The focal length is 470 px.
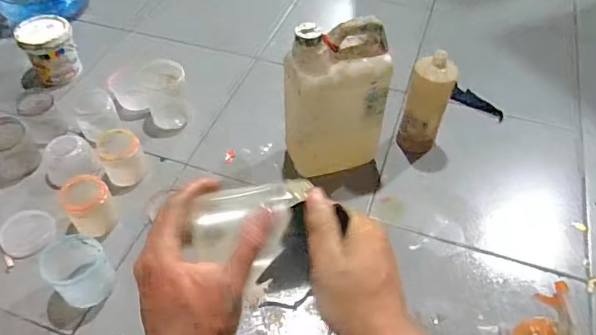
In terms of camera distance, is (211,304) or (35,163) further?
(35,163)

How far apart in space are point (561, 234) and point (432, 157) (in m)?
0.28

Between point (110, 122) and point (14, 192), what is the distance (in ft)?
0.80

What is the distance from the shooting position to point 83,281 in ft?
2.60

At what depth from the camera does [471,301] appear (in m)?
0.81

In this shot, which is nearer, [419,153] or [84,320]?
[84,320]

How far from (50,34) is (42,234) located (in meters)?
0.50

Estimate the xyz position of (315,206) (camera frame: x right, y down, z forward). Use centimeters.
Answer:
(1.3, 2.9, 34.9)

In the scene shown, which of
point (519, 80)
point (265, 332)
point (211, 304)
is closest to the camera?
point (211, 304)

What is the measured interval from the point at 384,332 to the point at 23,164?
0.94 metres

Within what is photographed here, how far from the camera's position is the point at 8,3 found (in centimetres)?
132.7

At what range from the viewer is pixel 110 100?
103.7 centimetres

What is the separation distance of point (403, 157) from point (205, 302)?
74.5 centimetres

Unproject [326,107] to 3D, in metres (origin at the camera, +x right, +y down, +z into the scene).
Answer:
(0.051, -0.107, 0.838)

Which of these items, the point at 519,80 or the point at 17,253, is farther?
the point at 519,80

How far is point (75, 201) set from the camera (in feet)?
2.78

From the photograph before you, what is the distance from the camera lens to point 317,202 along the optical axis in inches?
13.81

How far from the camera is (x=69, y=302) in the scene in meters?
0.78

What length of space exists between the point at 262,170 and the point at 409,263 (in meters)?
0.35

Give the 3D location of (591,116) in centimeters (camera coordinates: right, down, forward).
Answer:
(64.7, -11.2, 105.2)

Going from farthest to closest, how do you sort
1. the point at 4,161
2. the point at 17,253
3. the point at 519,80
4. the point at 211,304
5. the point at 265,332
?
the point at 519,80
the point at 4,161
the point at 17,253
the point at 265,332
the point at 211,304

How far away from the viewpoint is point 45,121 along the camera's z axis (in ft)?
3.34

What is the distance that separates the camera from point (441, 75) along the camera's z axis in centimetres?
89.9
